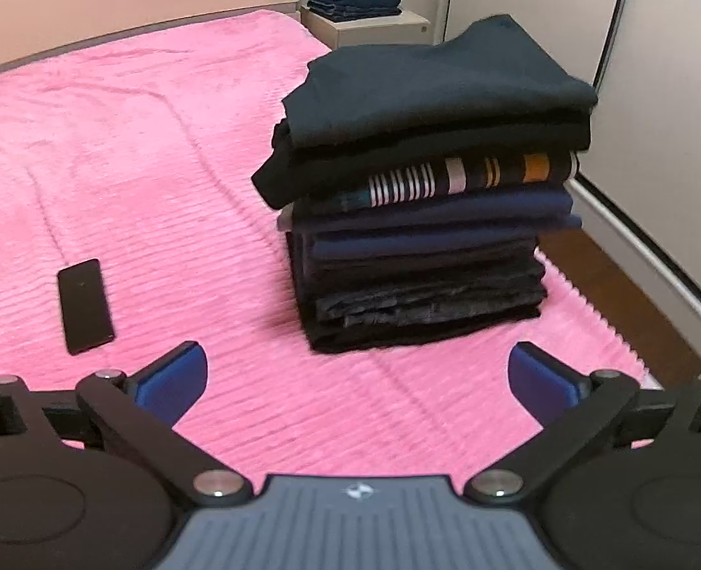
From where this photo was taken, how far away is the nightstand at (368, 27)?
About 1.496 m.
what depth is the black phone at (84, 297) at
About 0.643 m from the camera.
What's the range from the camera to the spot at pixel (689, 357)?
I'd estimate 1.276 m.
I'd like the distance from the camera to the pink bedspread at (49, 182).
Its depth is about 0.811 m.
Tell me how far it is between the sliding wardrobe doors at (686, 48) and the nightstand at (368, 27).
About 1.083 m apart.
